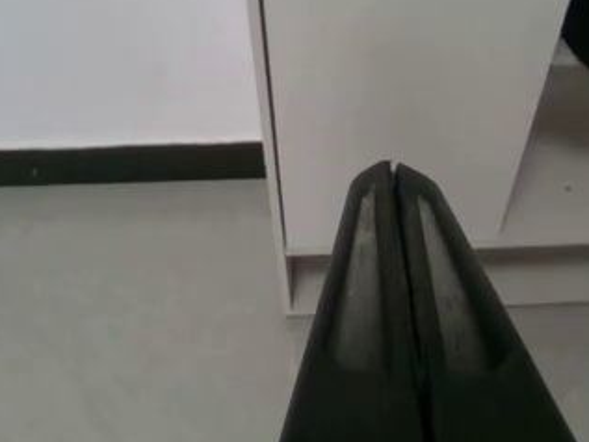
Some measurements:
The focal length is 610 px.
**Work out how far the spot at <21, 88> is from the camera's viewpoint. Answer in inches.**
33.0

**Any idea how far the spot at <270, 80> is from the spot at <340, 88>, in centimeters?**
5.9

